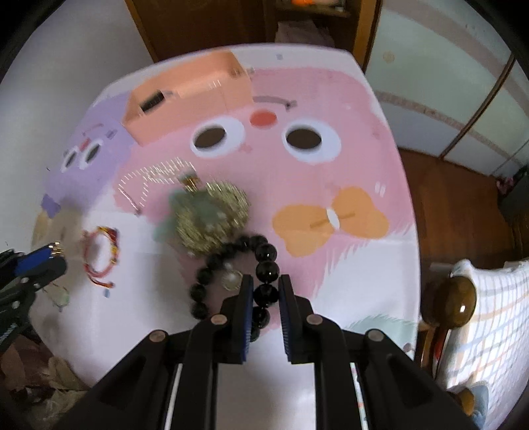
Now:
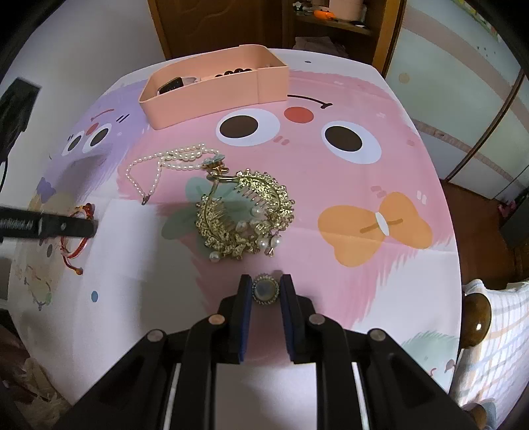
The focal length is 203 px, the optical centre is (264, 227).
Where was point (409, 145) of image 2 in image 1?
[374, 136]
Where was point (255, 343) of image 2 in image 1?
hidden
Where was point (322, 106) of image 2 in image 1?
[287, 106]
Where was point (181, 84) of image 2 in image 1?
[160, 97]
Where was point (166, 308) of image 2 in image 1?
[159, 296]
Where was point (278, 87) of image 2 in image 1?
[242, 95]
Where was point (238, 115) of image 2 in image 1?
[209, 126]
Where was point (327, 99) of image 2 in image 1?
[293, 97]
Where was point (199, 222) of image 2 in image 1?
[179, 227]
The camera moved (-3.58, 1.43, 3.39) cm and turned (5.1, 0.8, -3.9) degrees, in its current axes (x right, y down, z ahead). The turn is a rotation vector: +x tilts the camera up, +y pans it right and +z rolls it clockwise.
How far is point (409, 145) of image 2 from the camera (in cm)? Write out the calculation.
Same point in image 1: (374, 136)
Lens distortion: too large to triangulate
Depth ≈ 18.5 cm
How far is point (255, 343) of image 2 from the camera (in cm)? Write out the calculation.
Same point in image 1: hidden, so can't triangulate
Depth ≈ 11.4 cm
